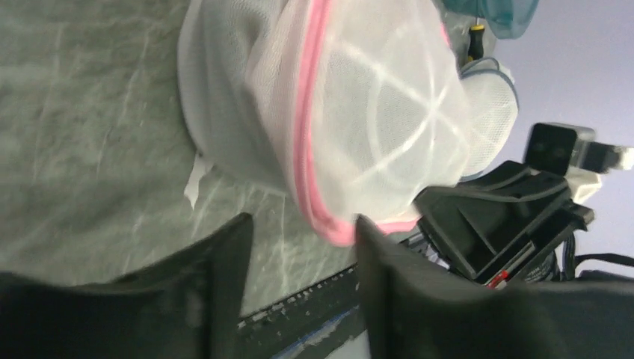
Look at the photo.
How far is the spot at column 476, row 200 from me, looking through this camera? Answer in a sentence.
I'd estimate 225 mm.

How far is the spot at column 602, row 200 from me, looking through this camera? Answer in a sentence.
I'd estimate 567 mm.

How far is the spot at column 55, row 129 from me, looking through this camera? Answer in a sentence.
I'd estimate 135 mm.

How far is the spot at column 39, row 117 from me, looking through this camera? Answer in a sentence.
I'd estimate 130 mm.

How far is the spot at column 170, row 253 from me, looking through this camera? Answer in a sentence.
I'd estimate 194 mm.

How far is the spot at column 582, row 83 from me, looking through this camera? Answer in a sentence.
I'd estimate 573 mm.

Distance of the spot at column 186, row 253 from camera < 200 mm? Yes or no?
yes

